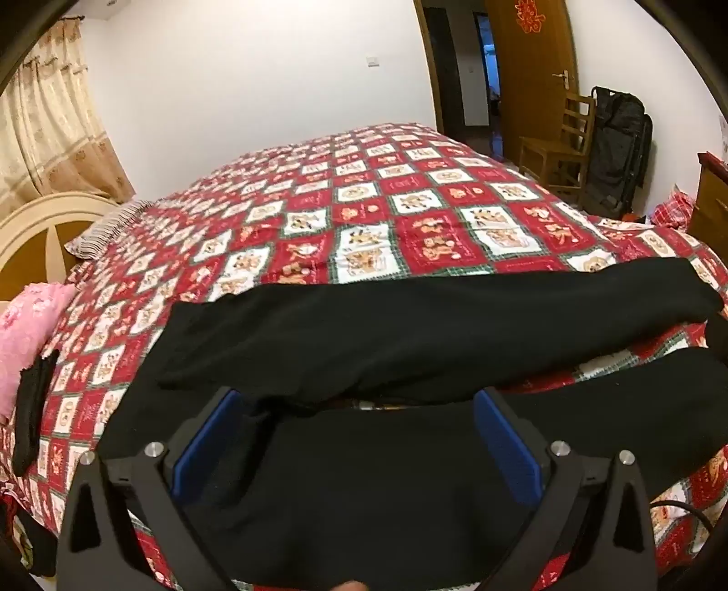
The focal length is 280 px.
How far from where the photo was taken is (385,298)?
0.927 ft

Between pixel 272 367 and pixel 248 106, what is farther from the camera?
pixel 248 106

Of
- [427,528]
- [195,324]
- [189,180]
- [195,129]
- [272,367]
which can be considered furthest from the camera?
[189,180]

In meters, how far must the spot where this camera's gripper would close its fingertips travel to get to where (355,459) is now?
0.084

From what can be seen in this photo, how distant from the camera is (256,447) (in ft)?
0.625

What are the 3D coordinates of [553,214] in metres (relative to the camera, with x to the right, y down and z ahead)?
(0.326, -0.158, 0.355)

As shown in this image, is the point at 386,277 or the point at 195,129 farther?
the point at 195,129

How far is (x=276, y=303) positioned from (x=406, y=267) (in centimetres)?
15.8

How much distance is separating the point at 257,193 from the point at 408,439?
71.7 cm

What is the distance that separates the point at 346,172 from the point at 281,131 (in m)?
1.584

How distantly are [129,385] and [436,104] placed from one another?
2537 mm

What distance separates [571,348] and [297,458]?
0.239 meters

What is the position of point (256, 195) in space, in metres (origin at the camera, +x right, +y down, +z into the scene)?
(-0.266, -0.307, 0.665)

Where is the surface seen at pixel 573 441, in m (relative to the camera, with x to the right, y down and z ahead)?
(0.157, 0.095, 0.139)

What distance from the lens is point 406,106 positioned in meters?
1.781

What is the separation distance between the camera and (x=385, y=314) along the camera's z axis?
0.263 meters

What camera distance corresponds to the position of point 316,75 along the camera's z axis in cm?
151.5

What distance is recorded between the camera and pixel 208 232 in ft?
1.809

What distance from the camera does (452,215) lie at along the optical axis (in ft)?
1.282

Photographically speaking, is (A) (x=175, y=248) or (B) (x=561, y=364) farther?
(A) (x=175, y=248)

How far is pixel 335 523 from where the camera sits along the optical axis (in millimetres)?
143

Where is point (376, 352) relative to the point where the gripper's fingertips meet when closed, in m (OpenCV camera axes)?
(0.017, -0.001, 0.091)

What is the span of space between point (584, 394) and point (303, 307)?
284 millimetres

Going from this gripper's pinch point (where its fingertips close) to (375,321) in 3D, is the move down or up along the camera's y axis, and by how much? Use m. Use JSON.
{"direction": "up", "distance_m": 0.024}

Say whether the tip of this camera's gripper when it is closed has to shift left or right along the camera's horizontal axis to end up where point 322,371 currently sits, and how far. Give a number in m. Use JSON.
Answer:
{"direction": "left", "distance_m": 0.027}

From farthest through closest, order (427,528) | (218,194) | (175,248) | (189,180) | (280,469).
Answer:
(189,180) > (218,194) > (175,248) > (280,469) > (427,528)

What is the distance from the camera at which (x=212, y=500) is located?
6.23 inches
